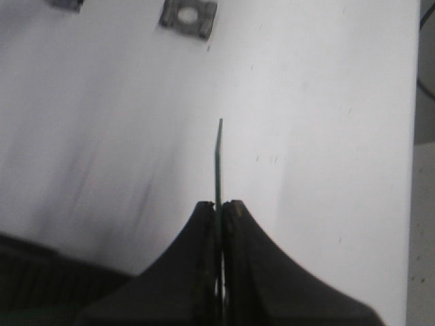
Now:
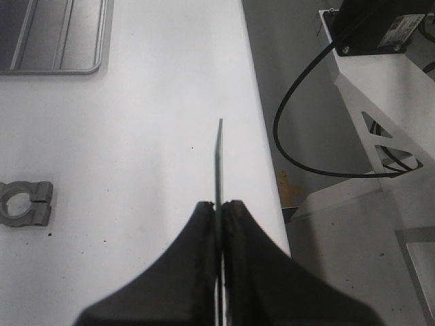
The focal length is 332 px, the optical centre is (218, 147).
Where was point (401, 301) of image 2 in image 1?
out of view
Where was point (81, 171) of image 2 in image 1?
[240, 5]
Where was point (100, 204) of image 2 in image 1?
[253, 36]
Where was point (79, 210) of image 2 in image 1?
[234, 36]
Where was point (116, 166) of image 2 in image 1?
[271, 9]
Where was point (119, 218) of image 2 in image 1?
[267, 51]
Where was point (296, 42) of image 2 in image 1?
out of view
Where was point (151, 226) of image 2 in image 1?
[293, 65]
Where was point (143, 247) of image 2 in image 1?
[283, 79]
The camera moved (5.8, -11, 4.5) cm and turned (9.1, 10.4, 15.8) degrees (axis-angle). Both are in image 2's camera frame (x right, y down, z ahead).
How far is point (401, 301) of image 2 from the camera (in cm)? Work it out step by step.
Match in image 1: out of view, so can't triangulate
Depth ≈ 53.4 cm
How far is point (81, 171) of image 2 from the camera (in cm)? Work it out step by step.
Match in image 1: (240, 5)
Lens distortion: small
Corrected for the turn = (240, 5) rotated by (-9.1, -10.4, -15.8) degrees = (150, 69)
Shift in y = 69 - 171 = -102 px
Pixels from centre = 69 - 147 = -78 px
Depth = (focal length · move down - pixels from centre · move ahead) / shift = (332 · (-11) - (-78) · 4.5) / (-102) = (-3652 - (-351)) / (-102) = -3301 / (-102) = 32.4 cm
